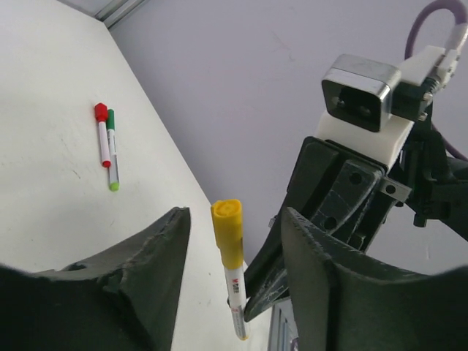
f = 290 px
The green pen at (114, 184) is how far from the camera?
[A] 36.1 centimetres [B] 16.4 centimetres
A
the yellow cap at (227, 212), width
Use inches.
0.5 inches
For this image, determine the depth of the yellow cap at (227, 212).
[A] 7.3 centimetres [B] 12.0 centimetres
B
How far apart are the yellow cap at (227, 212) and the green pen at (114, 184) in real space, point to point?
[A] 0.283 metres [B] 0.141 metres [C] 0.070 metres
A
